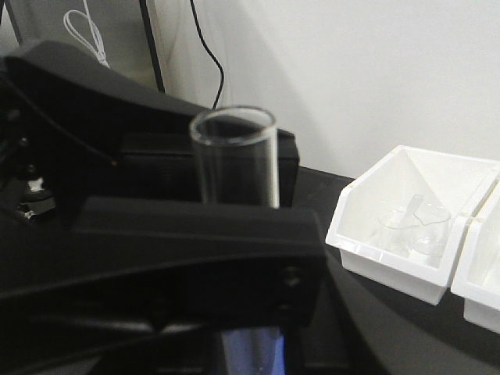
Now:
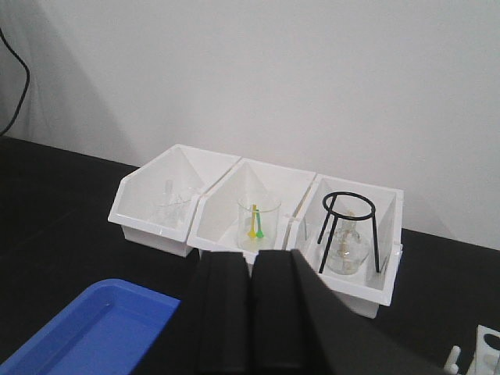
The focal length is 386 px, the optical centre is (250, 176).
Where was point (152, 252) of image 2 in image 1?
[384, 290]
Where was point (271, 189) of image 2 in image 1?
out of view
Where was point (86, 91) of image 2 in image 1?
[282, 88]
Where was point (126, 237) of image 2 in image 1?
[343, 265]
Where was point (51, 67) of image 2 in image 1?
[246, 66]
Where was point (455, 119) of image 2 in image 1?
out of view
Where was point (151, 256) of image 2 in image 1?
[384, 296]
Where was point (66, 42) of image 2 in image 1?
[265, 35]
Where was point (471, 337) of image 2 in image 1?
out of view
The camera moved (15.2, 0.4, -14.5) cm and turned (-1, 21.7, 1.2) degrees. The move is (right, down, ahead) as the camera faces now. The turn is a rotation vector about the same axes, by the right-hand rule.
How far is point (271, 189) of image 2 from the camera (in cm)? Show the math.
Same point in image 1: out of view, so can't triangulate
Depth by eye ≈ 79.8 cm
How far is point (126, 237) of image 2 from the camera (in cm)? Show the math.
Same point in image 1: (343, 265)
Lens distortion: small
With the camera's turn undone = (343, 265) rotated by (1, -21.7, -1.2) degrees = (196, 256)
Parallax in x = 196 − 126 = 70 px
Pixels from centre = 196 − 250 = -54 px
Depth = (focal length × move right − pixels from centre × move ahead) / parallax = (386 × 15.2 − (-54) × (-14.5)) / 70 = (5867.2 − 783) / 70 = 5084.2 / 70 = 72.6 cm
